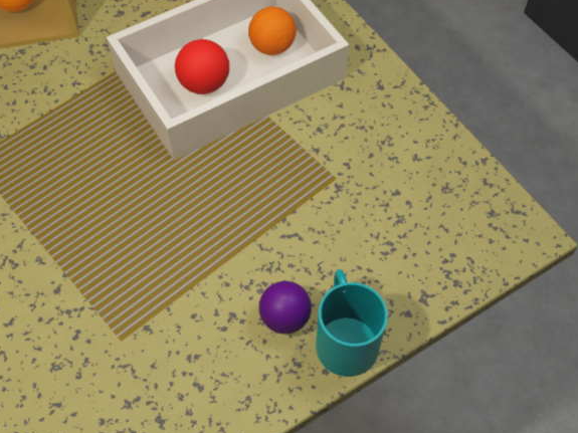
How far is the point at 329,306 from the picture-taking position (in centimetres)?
97.0

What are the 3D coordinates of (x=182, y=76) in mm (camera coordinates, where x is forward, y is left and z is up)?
(1163, 156, 205)

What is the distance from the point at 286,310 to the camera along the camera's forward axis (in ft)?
3.17

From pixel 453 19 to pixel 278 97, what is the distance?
1.41 meters

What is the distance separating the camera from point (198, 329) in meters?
1.02

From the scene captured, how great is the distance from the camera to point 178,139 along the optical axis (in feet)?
3.68

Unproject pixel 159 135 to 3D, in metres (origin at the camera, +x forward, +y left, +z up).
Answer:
(1.163, 0.190, 0.119)

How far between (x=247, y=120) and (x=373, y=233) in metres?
0.26

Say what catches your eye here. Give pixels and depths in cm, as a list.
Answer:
- ball [284, 307]: 96.5 cm
- mug [350, 323]: 101.8 cm

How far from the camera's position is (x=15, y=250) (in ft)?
3.53

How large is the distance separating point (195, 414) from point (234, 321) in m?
0.13

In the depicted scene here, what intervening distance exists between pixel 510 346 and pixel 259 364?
3.438 feet

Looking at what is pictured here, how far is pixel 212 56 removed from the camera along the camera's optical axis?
1.15 meters

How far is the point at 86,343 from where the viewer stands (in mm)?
1008

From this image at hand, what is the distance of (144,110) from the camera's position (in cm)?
117.7
